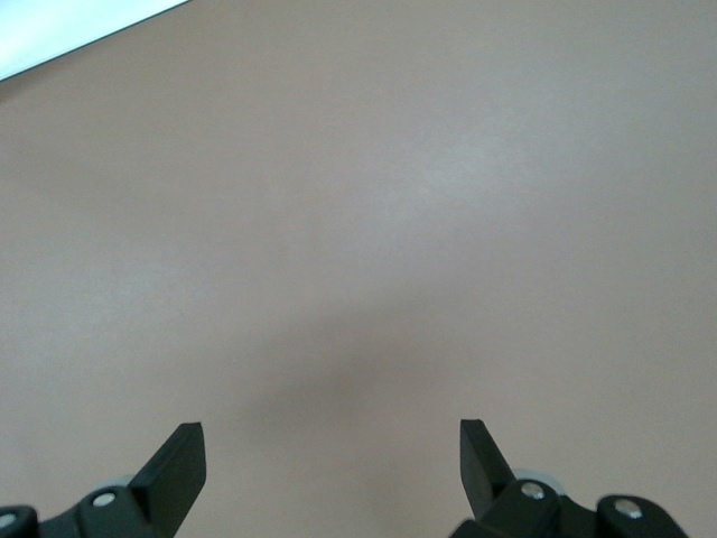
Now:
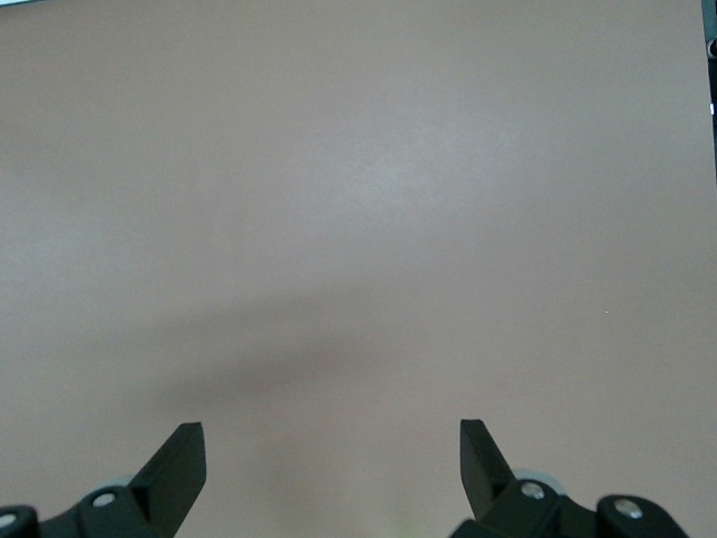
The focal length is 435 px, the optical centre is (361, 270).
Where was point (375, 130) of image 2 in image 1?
[455, 108]
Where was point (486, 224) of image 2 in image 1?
[603, 197]
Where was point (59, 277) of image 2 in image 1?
[142, 314]
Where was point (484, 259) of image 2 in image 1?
[605, 238]
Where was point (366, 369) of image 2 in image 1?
[477, 382]
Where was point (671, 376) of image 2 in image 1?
out of view
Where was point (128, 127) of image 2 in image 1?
[190, 149]
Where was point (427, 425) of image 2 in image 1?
[557, 442]
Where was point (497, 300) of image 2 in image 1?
[628, 286]
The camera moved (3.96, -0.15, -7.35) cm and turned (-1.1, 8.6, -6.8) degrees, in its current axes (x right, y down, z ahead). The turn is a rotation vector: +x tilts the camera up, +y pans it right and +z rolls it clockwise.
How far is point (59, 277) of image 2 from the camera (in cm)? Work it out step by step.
In image 1: (142, 314)
Lens distortion: small
Without the rotation = (142, 314) rotated by (1.1, -8.6, 6.8) degrees = (50, 277)
Disparity in x = 50 - 59 = -9 px, too small to triangulate
Estimated depth ≈ 64.3 cm
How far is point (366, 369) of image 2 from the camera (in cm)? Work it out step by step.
In image 1: (477, 382)
Lens distortion: small
Without the rotation = (477, 382) rotated by (1.1, -8.6, 6.8) degrees = (396, 379)
Disparity in x = 396 - 366 = 30 px
Pixels from centre = 396 - 361 = 35 px
Depth = (focal length * move right - pixels from centre * move ahead) / disparity = (435 * 3.96 - 35 * (-7.35)) / 30 = (1722.6 - (-257.25)) / 30 = 1979.85 / 30 = 66.0 cm
